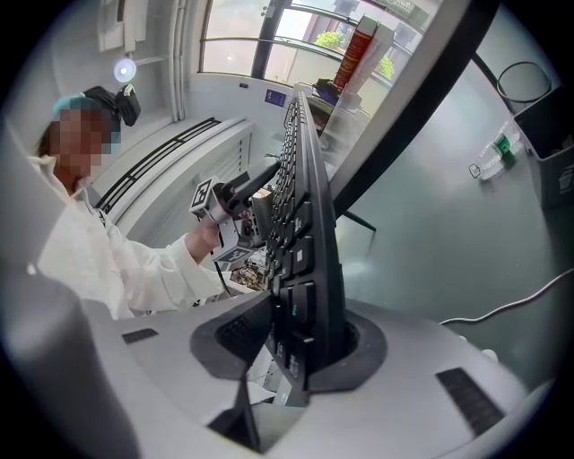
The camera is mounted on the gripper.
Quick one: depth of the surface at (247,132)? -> 2.72 m.
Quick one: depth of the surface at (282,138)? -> 2.81 m.
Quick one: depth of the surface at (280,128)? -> 2.74 m.
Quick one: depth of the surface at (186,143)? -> 1.77 m.
